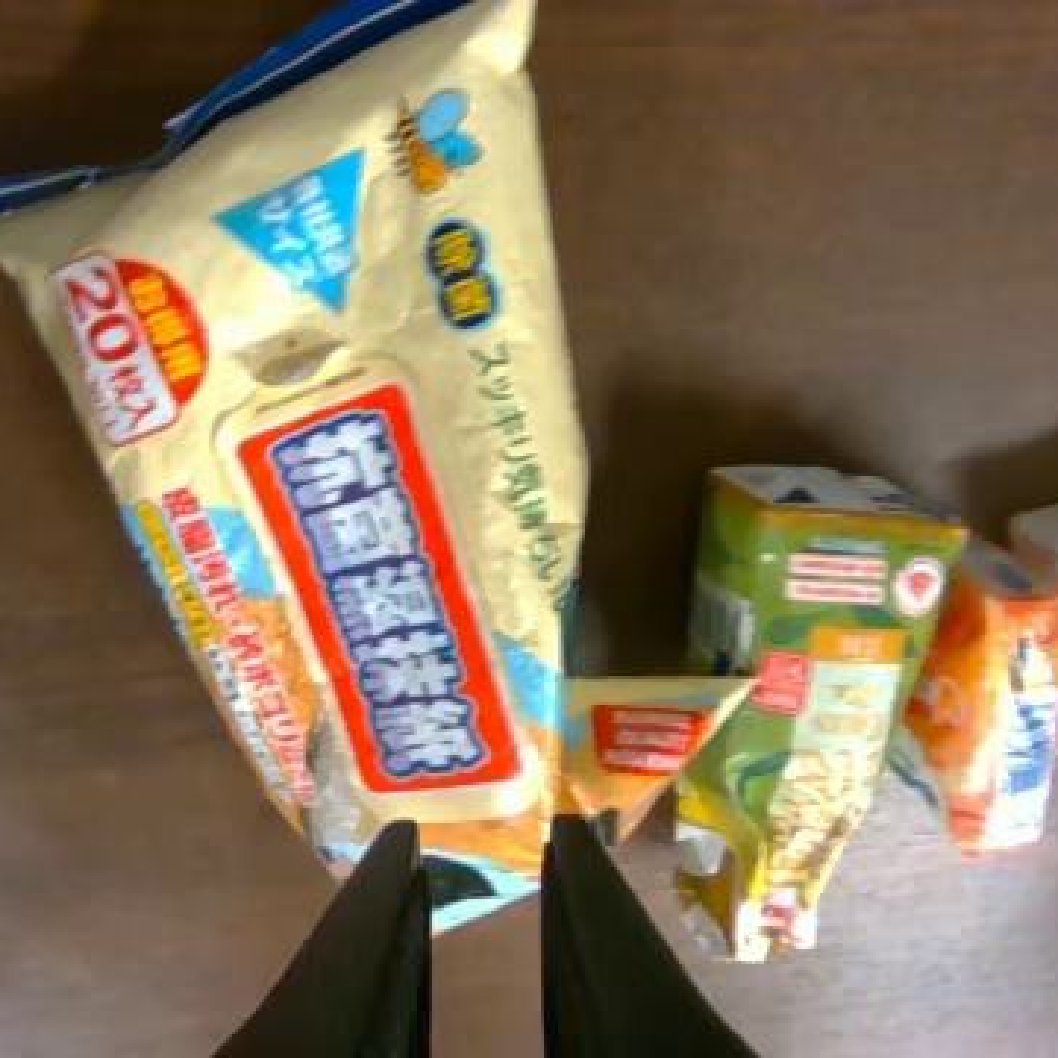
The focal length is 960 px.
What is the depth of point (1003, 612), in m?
0.248
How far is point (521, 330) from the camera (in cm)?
18.7
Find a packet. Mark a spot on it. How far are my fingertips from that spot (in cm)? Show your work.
Where the fingertips would meet: at (486, 869), depth ≈ 9.5 cm
Packet: at (827, 553), depth ≈ 23.9 cm
Ahead = object depth - fingertip depth = 23.9 - 9.5 = 14.4 cm
Right of the fingertips ≈ 8.4 cm
Down from the fingertips ≈ -2.8 cm
Total distance = sqrt(ahead^2 + right^2 + down^2) = sqrt(14.4^2 + 8.4^2 + (-2.8)^2) = 16.9 cm
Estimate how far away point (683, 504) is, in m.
0.275
